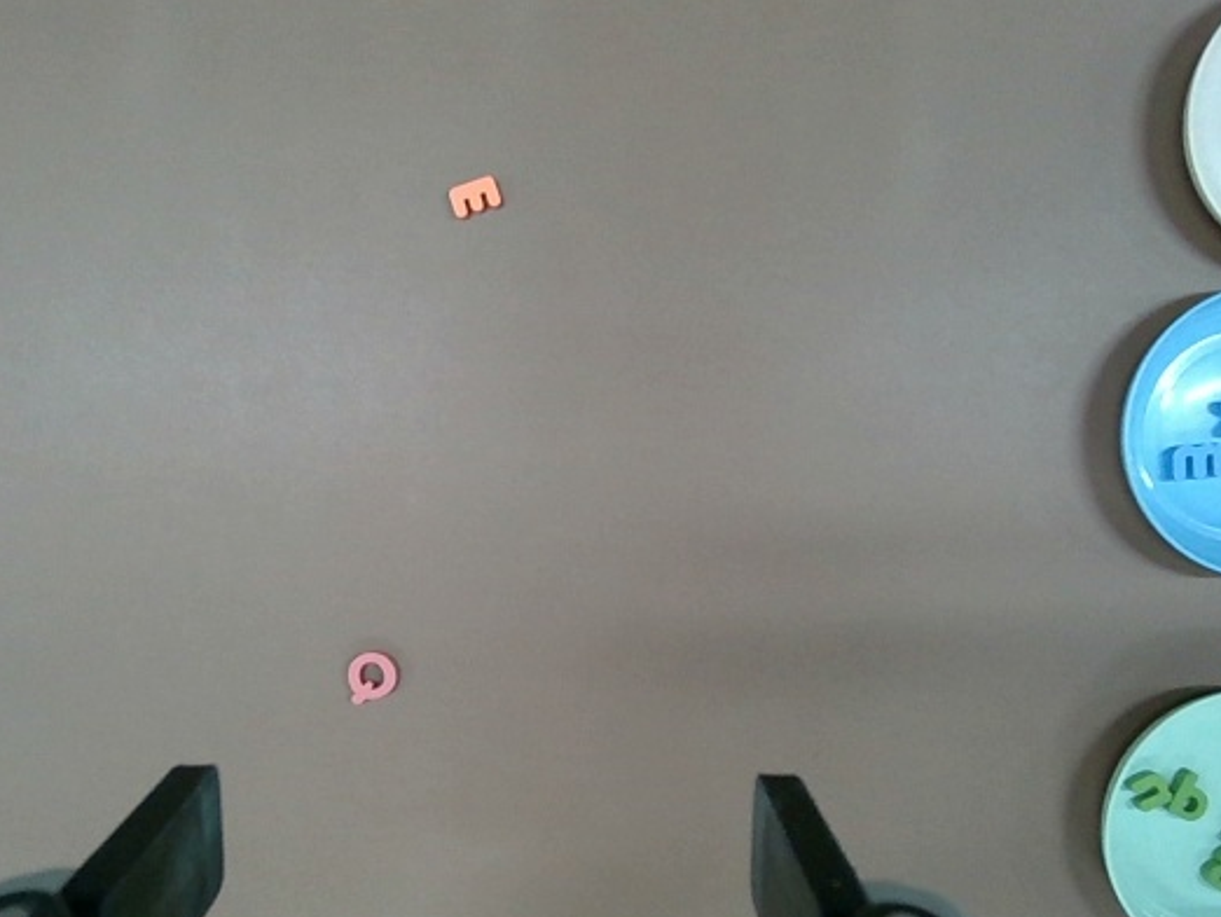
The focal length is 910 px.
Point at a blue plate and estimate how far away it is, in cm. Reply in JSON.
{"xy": [1205, 405], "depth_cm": 61.3}
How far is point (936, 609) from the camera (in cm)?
62.8
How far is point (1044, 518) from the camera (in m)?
0.625
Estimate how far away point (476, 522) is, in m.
0.624
